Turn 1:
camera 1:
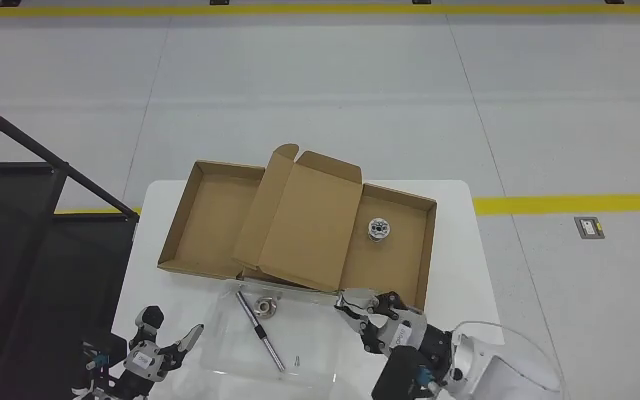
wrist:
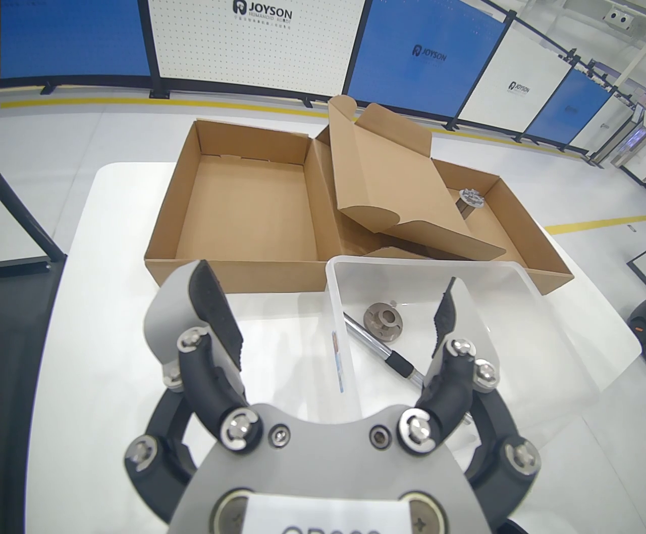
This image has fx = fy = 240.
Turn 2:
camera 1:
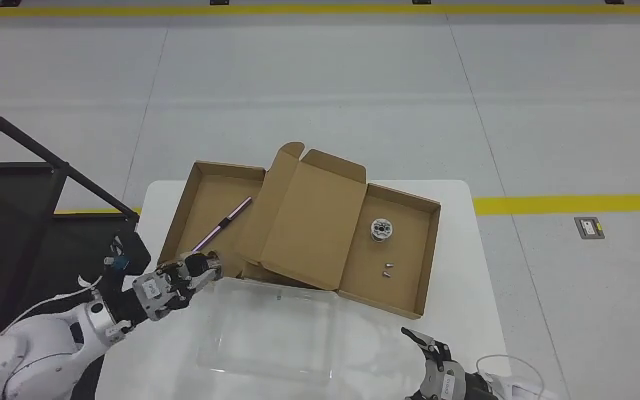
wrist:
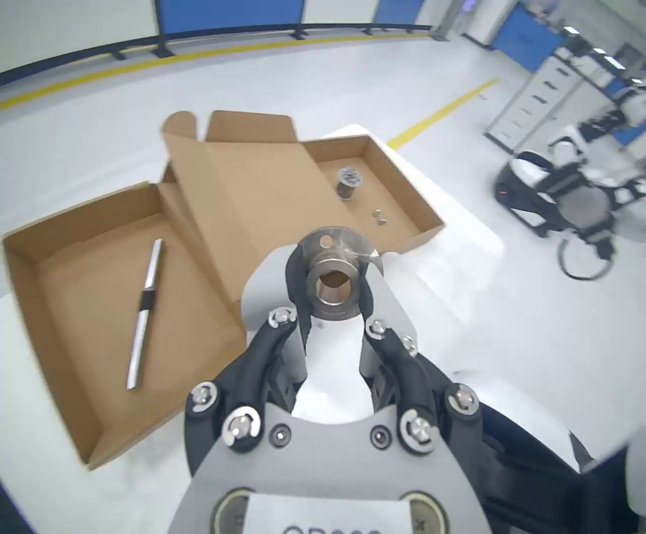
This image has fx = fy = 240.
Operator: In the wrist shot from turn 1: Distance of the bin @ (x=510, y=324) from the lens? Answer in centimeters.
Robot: 34.9 centimetres.
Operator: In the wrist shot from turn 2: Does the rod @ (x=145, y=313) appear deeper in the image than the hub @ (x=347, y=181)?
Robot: No.
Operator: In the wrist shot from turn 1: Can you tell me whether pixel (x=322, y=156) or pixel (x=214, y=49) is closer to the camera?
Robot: Pixel (x=322, y=156).
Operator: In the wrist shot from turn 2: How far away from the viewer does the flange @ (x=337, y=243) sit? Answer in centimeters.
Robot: 13.3 centimetres.
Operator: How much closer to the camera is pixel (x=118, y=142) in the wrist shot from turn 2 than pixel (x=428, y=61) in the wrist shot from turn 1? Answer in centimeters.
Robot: 69.1 centimetres.
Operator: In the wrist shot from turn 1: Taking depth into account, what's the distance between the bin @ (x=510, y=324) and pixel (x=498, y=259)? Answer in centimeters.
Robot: 19.4 centimetres.
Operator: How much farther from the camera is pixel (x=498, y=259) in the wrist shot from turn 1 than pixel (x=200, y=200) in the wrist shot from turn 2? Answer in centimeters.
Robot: 15.2 centimetres.
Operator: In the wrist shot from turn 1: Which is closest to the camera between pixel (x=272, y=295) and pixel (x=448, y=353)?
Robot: Pixel (x=448, y=353).
